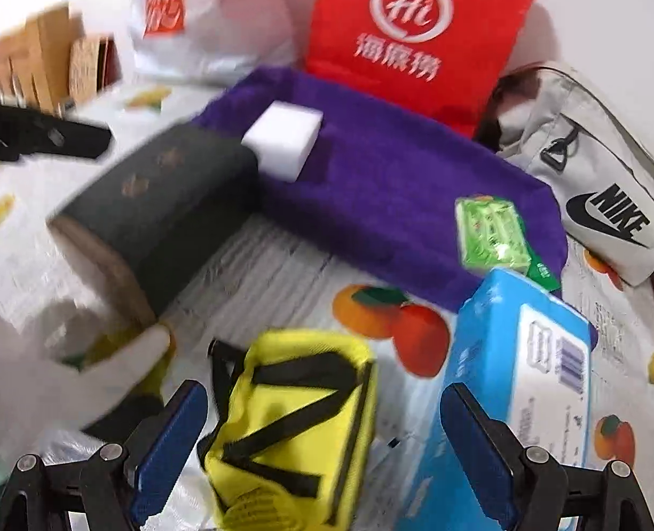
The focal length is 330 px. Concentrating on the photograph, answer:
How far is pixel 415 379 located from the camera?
18.8 centimetres

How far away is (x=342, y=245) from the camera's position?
219 millimetres

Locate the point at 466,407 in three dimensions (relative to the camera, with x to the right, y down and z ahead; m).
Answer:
(0.043, 0.043, 0.087)

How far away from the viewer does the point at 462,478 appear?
104 millimetres

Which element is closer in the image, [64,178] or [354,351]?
[354,351]

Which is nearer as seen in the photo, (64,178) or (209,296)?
(209,296)

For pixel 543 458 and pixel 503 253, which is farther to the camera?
pixel 503 253

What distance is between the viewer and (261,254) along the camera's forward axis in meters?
0.22

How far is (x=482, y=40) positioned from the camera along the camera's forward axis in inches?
9.99

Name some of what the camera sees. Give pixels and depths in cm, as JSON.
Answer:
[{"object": "yellow pouch", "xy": [291, 446], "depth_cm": 12.0}, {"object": "blue tissue pack", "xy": [505, 398], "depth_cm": 12.6}]

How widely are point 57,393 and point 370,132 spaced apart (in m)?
0.36

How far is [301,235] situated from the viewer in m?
0.23

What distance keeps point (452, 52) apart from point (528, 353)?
306 millimetres

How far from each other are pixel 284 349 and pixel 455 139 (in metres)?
0.30

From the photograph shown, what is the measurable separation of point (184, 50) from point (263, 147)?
22.9 cm

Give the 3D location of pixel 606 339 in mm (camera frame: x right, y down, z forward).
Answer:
(292, 68, 244)

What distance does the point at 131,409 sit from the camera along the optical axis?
143mm

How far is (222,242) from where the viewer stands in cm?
21.2
